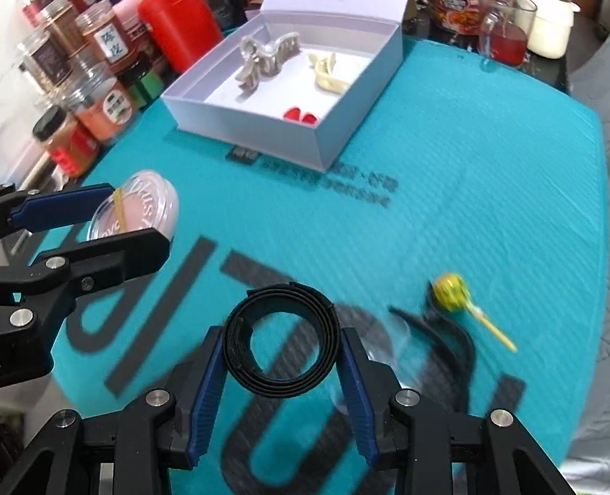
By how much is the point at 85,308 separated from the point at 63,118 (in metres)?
0.28

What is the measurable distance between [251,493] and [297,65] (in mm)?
486

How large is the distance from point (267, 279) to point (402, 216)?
0.416 ft

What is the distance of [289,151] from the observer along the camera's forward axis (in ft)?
1.01

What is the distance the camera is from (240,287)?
0.883ft

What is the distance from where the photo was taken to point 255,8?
0.46 meters

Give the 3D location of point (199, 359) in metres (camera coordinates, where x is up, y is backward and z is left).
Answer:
(-0.036, -0.094, 0.033)

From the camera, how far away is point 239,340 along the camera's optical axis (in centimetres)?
11.2

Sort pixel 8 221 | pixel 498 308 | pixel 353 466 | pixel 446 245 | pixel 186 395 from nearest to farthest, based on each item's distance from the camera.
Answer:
pixel 186 395, pixel 8 221, pixel 353 466, pixel 498 308, pixel 446 245

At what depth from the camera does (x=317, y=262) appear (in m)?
0.27

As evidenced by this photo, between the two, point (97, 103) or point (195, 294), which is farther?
point (97, 103)

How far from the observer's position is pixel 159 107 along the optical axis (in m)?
0.44

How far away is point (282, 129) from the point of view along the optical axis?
0.28 metres

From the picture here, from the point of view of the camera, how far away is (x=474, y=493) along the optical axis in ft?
0.18

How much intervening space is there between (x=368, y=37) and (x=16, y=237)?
634 millimetres

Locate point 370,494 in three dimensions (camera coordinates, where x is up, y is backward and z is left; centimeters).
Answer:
(-17.1, -17.6, -4.9)

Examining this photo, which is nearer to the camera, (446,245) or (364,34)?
(446,245)

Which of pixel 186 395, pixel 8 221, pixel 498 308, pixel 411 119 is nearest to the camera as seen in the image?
pixel 186 395

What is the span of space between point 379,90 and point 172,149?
0.871 feet

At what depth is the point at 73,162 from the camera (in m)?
0.39

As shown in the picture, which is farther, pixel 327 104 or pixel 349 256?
pixel 327 104

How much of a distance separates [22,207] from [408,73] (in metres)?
0.42

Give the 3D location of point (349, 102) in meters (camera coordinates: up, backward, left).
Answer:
(0.141, -0.291, -0.044)
